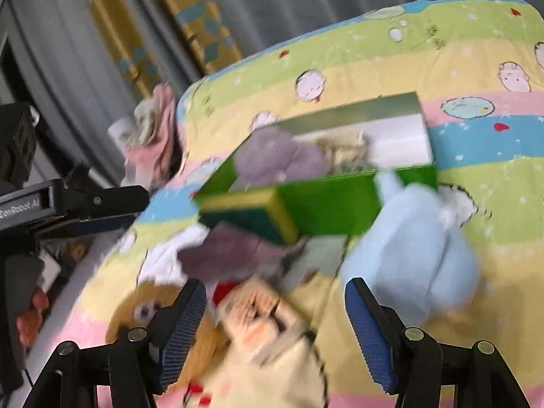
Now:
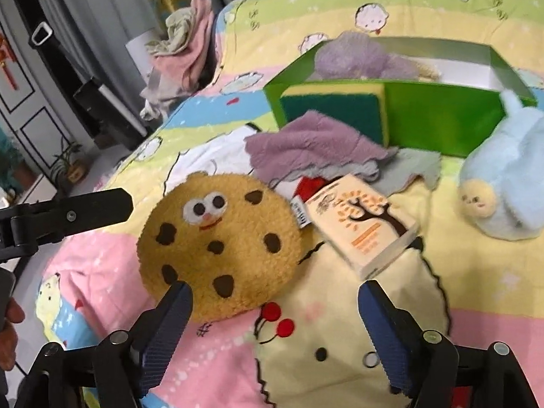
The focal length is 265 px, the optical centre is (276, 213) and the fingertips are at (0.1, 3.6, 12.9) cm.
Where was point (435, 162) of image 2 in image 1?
[338, 249]
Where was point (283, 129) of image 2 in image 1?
[205, 238]
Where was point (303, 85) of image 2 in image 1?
[217, 198]
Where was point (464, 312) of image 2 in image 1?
[341, 395]
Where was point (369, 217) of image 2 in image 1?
[259, 317]
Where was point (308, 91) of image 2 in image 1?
[217, 206]
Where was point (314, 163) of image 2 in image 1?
[227, 268]
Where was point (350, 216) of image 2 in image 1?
[245, 317]
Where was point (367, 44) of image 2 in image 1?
[276, 140]
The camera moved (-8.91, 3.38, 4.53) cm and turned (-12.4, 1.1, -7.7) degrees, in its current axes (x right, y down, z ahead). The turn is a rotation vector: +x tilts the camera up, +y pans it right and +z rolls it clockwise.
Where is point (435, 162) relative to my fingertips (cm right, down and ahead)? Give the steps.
In image 1: (338, 249)
Lens distortion: too large to triangulate
Depth by eye ≈ 20.2 cm
Right of the camera ≈ 14.2 cm
Down from the camera ≈ -4.5 cm
From the fingertips = (right, down, depth) − fingertips = (14.2, -4.5, 20.2) − (0.1, 3.6, 12.9) = (14.1, -8.1, 7.3) cm
Would the fingertips close on that exact spot? no
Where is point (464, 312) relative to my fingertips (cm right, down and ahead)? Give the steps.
In image 1: (341, 395)
Lens distortion: too large to triangulate
Depth by eye ≈ 12.6 cm
Right of the camera ≈ 11.7 cm
Down from the camera ≈ 6.1 cm
From the fingertips = (right, down, depth) − fingertips = (11.7, 6.1, 12.6) − (0.1, 3.6, 12.9) = (11.6, 2.5, -0.3) cm
Would the fingertips close on that exact spot? no
